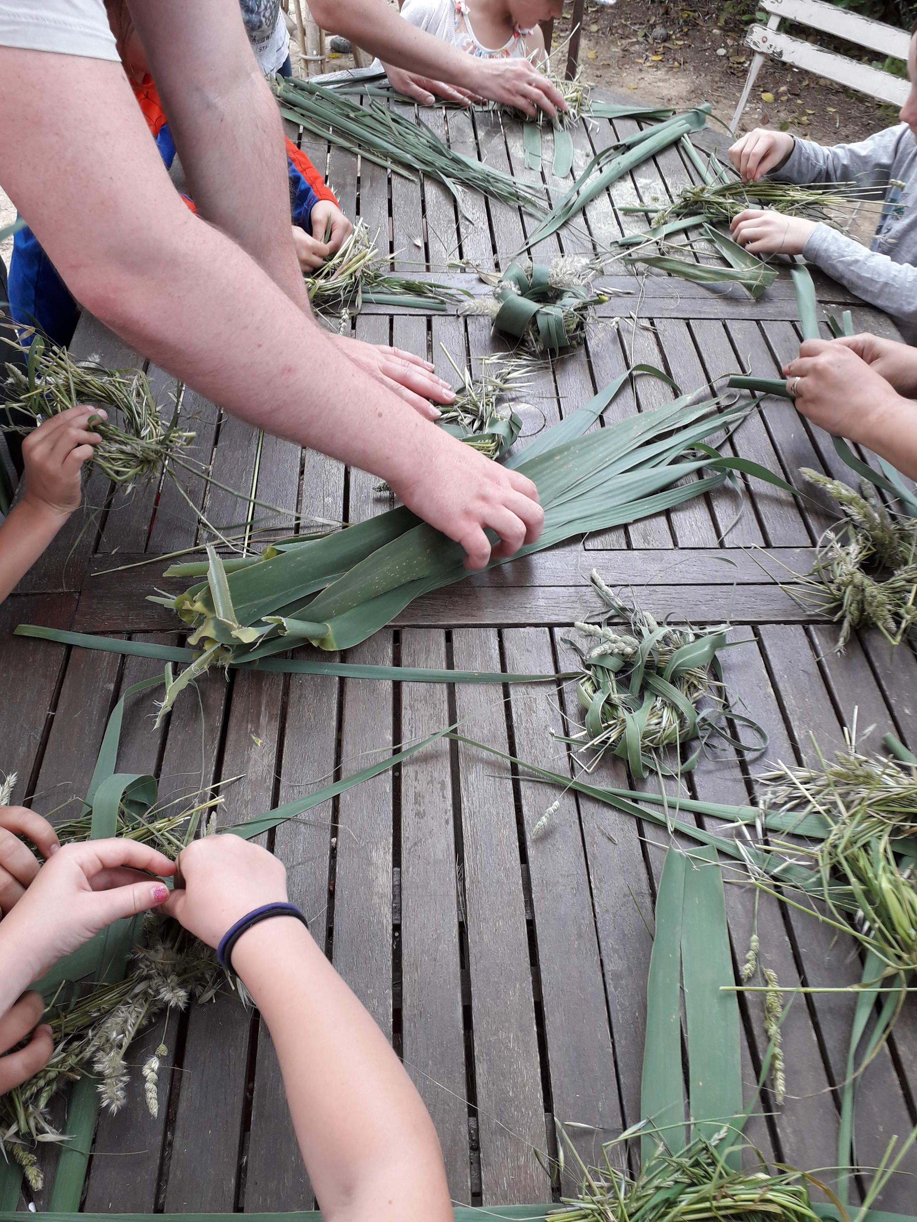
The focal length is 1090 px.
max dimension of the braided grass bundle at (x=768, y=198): 0.33 metres
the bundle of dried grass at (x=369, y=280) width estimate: 0.12 metres
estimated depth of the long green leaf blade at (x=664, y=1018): 0.89 metres
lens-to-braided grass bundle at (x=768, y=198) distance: 1.58 metres
